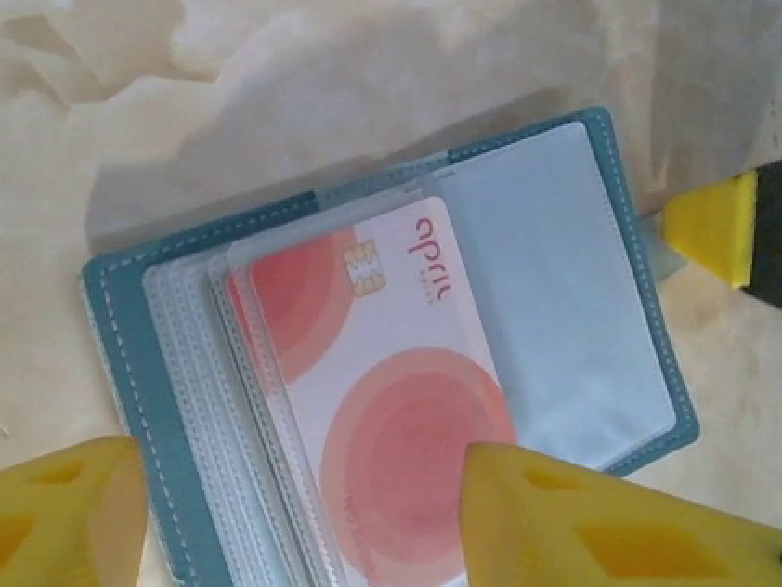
Would a move to the left bring the gripper in line with the card holder at 573,352?
[a] Yes
[b] No
=> b
How much reach is still needed along the approach axis to get level with the card holder at 573,352?
[a] 5 centimeters
[b] 2 centimeters
[c] 10 centimeters
[d] 20 centimeters
=> c
What's the distance from the claw tips to the white-and-salmon card at 374,339?
[a] 12 centimeters
[b] 7 centimeters
=> b
